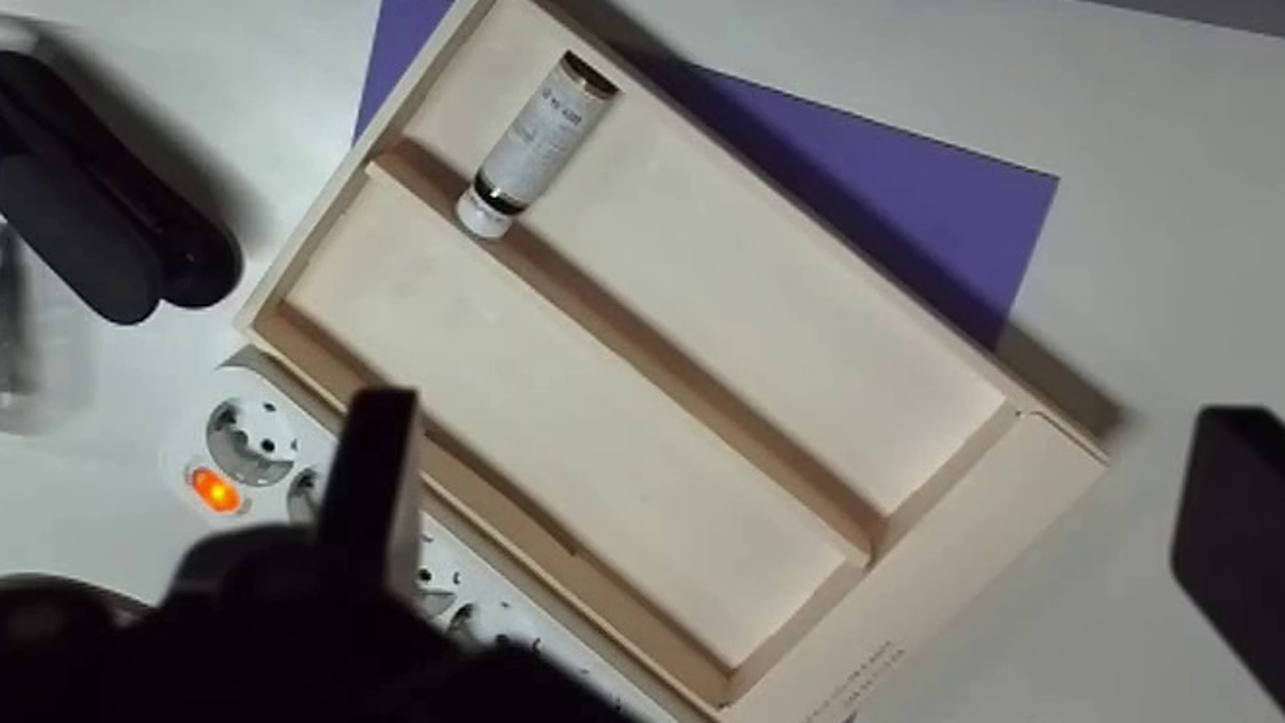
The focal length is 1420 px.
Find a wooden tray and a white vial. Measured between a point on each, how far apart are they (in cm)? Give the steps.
Wooden tray: at (754, 468), depth ≈ 54.4 cm
White vial: at (564, 109), depth ≈ 51.1 cm
Gap in the image plane ≈ 15.2 cm
Depth gap = 54.4 - 51.1 = 3.3 cm
Straight-line distance = √(gap in the image plane² + depth gap²) = √(15.2² + 3.3²) = 15.6 cm
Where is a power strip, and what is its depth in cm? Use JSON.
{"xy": [247, 442], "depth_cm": 58.8}
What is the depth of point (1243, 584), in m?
0.147
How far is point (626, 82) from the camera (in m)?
0.506
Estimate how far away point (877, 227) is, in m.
0.520
